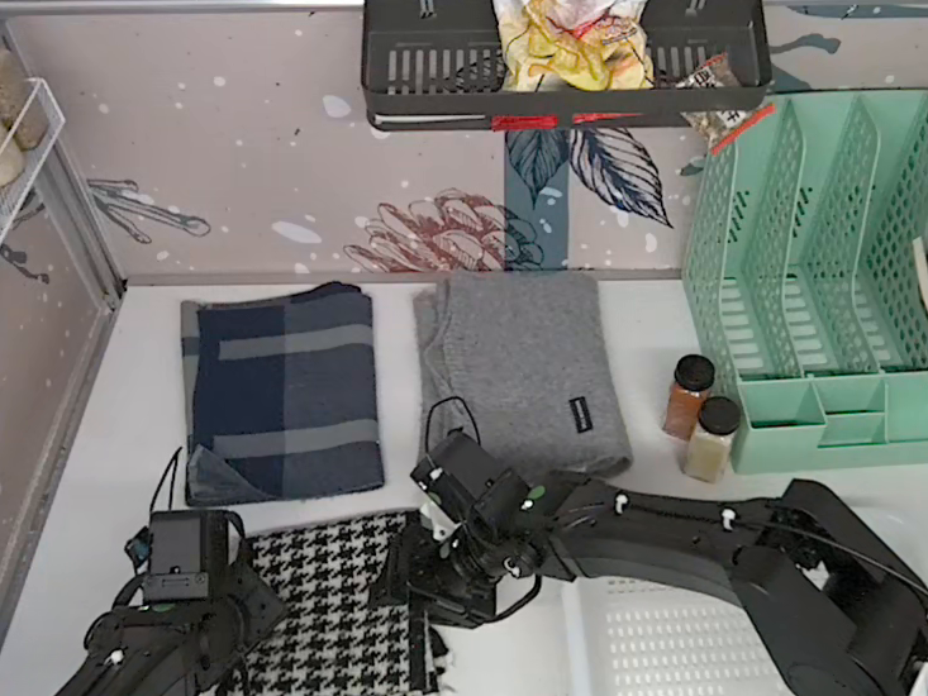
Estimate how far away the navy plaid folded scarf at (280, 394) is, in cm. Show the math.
Edges: (182, 401), (377, 388)
True span ~ 23.0 cm
Span in pixels = sqrt((377 - 182)**2 + (401 - 388)**2) = 195 px
Focal length ~ 920 px
Depth = focal length * true span / span in pixels = 920 * 23.0 / 195 = 108.5 cm
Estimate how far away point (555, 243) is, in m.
1.25
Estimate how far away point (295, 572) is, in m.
0.92
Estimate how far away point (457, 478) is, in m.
0.76
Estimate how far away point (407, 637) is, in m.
0.87
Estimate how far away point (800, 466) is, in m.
1.04
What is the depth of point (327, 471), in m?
1.03
